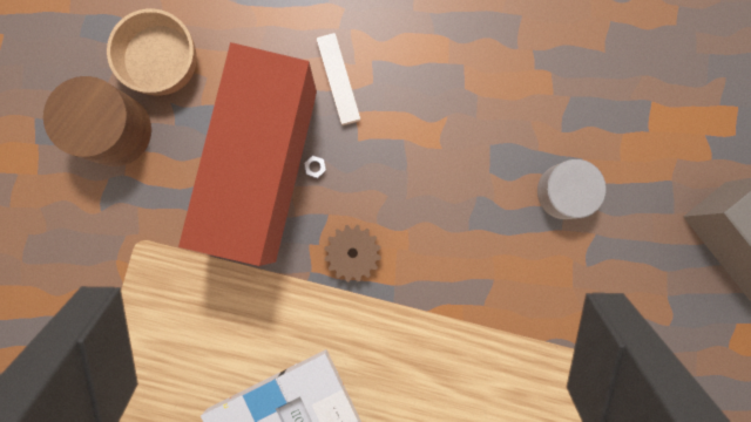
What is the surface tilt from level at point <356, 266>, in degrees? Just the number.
0
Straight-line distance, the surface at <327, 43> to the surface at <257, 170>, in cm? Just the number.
12
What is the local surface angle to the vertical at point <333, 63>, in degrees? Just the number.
90
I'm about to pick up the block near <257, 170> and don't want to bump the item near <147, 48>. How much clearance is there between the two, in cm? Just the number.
3
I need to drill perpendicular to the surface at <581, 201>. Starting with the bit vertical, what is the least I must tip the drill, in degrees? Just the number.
0
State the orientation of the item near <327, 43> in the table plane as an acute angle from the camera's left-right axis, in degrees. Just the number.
74
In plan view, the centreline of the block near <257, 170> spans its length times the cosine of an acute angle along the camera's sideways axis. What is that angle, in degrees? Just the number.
77
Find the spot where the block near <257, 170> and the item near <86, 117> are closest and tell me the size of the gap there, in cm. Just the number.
6
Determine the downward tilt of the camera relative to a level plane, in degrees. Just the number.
86
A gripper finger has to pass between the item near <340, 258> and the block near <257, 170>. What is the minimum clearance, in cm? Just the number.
3
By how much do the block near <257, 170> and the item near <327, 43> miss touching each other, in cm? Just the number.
1
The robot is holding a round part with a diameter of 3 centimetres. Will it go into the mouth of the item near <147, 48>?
yes
